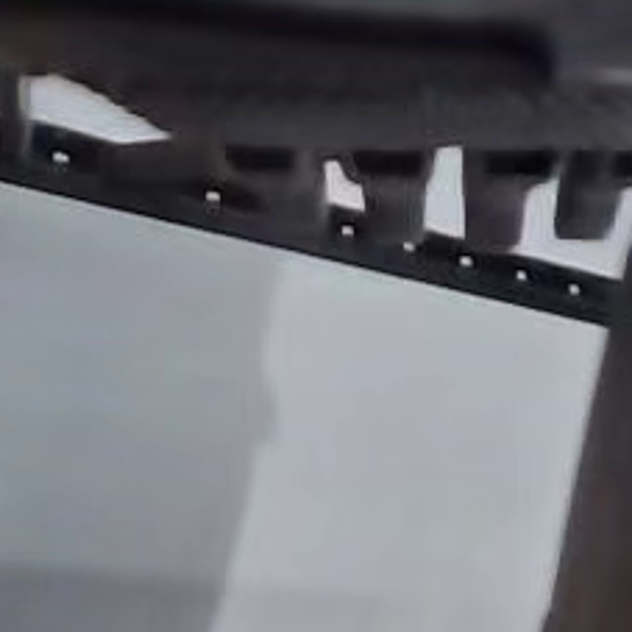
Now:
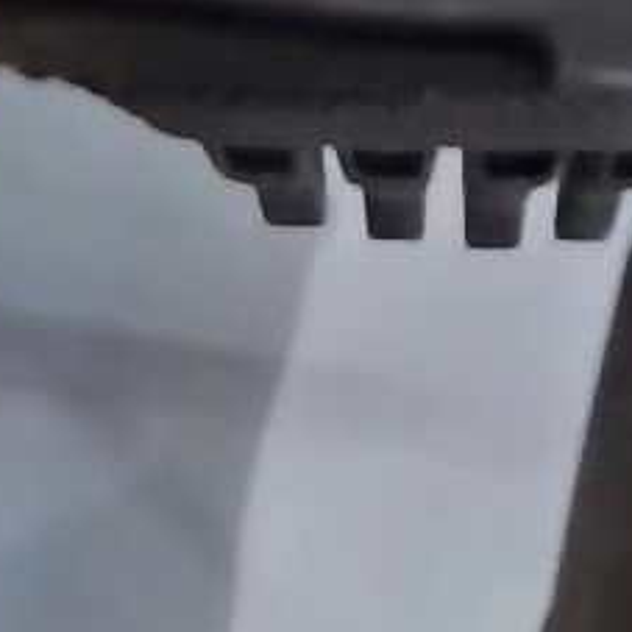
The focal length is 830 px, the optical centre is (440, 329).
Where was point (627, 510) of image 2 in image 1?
on the gripper
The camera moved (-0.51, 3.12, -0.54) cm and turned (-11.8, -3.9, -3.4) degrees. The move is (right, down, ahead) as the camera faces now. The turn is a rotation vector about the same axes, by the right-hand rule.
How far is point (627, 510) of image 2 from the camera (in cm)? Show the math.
Match in image 1: it moves with the camera, so can't triangulate
Estimated depth ≈ 5.7 cm
